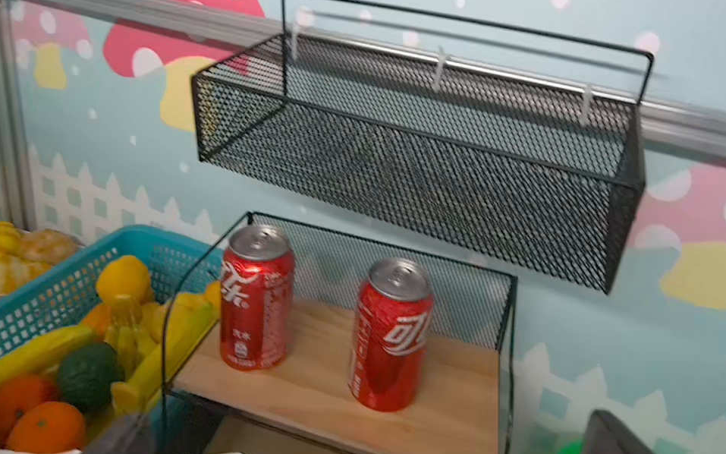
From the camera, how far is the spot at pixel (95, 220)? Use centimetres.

85.7

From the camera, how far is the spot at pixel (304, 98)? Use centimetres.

56.5

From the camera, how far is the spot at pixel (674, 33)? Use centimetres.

43.0

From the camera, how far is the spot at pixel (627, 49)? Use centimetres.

40.4

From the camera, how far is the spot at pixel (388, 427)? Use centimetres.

45.7

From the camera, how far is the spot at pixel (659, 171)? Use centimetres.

47.7

